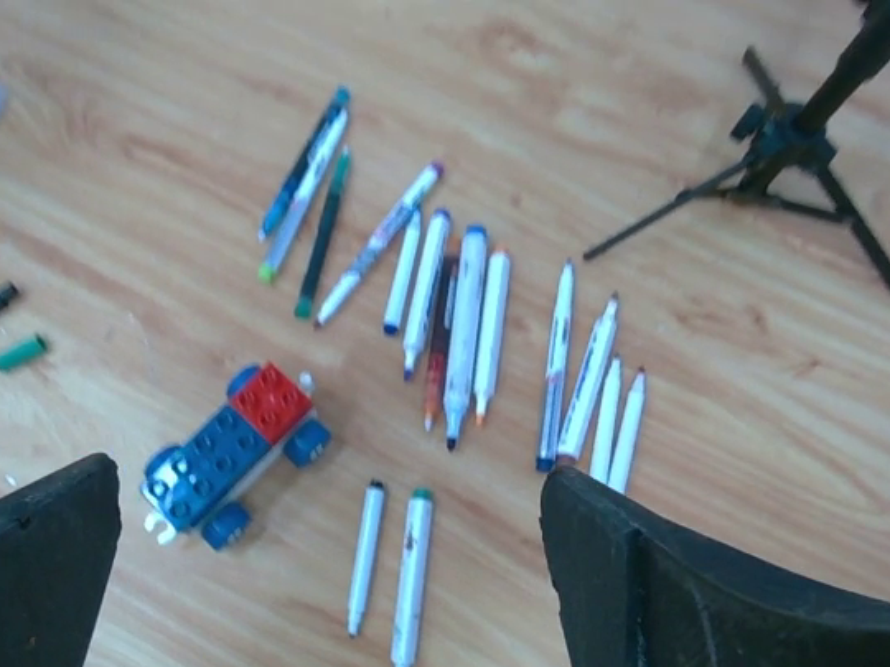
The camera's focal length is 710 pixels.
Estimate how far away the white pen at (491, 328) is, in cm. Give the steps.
Actual size ~ 10.7 cm
Endpoints: (481, 424), (500, 249)
Apparent size = sqrt((500 - 481)**2 + (424 - 249)**2) = 176 px
Depth = focal length * actual size / apparent size = 710 * 10.7 / 176 = 43.2 cm
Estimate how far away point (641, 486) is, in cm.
39.5
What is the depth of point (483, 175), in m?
0.454
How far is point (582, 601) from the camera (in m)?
0.121
